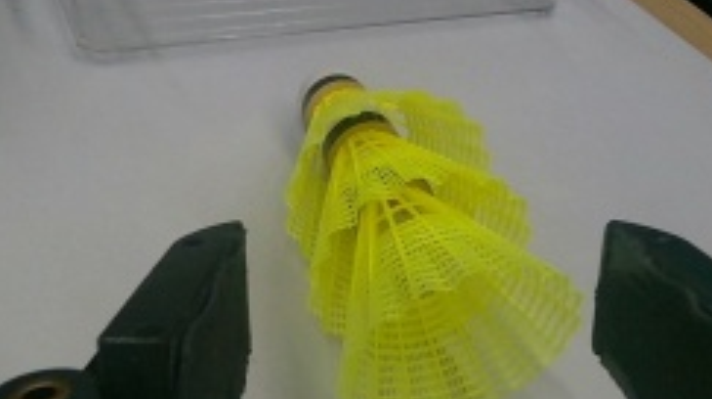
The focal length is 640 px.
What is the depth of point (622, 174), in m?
0.276
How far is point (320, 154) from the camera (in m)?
0.197
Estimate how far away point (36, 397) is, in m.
0.065
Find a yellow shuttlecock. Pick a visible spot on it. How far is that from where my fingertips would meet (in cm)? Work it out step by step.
Where the fingertips would meet: pixel (418, 262), depth ≈ 11.2 cm
Yellow shuttlecock: pixel (449, 309), depth ≈ 19.5 cm
Forward = object depth - fingertip depth = 19.5 - 11.2 = 8.3 cm
Right of the fingertips ≈ 1.6 cm
Down from the fingertips ≈ 1.9 cm
Distance = sqrt(forward^2 + right^2 + down^2) = sqrt(8.3^2 + 1.6^2 + 1.9^2) = 8.7 cm
